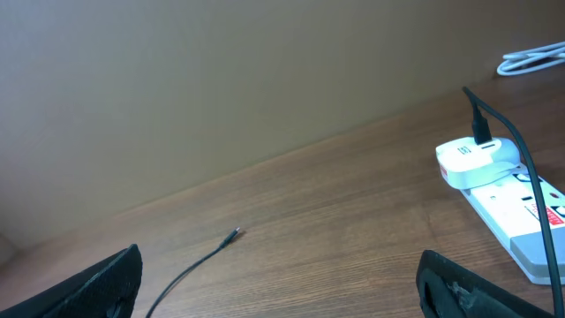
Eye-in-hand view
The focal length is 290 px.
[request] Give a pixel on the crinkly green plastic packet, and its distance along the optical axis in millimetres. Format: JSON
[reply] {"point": null, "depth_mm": null}
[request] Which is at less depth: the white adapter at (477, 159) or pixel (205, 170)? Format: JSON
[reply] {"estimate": "white adapter at (477, 159)"}
